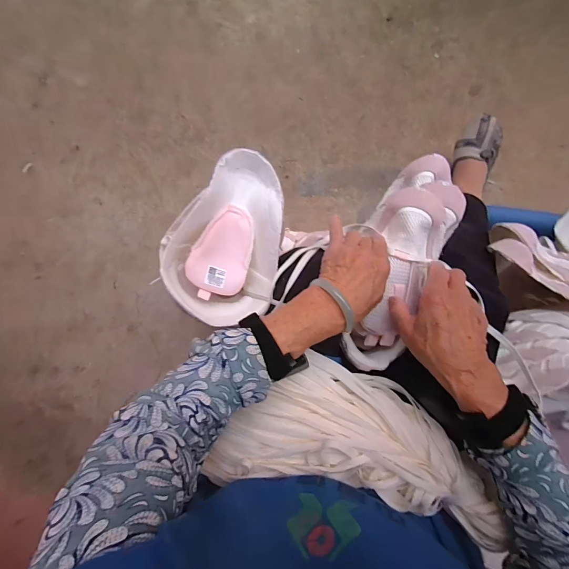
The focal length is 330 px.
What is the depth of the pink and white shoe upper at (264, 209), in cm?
43.3
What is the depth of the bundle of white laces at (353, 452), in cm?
37.4
